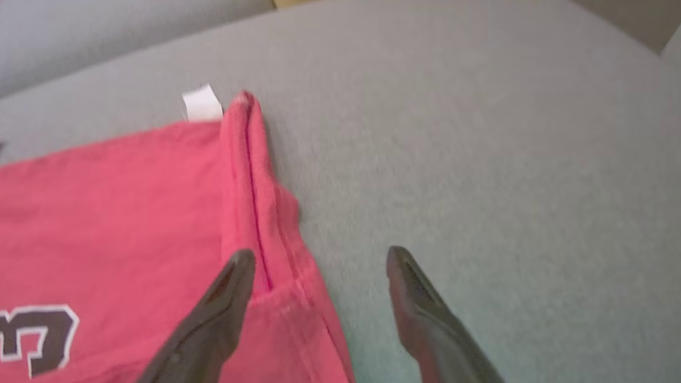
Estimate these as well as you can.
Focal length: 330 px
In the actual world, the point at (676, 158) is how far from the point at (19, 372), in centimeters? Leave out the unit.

40.2

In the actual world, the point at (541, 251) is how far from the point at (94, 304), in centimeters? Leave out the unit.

25.0

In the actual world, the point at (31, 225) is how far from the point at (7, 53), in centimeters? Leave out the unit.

47.1

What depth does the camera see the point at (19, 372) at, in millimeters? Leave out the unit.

155

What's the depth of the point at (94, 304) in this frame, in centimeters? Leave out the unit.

17.3

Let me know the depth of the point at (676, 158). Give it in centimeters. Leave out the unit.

21.0

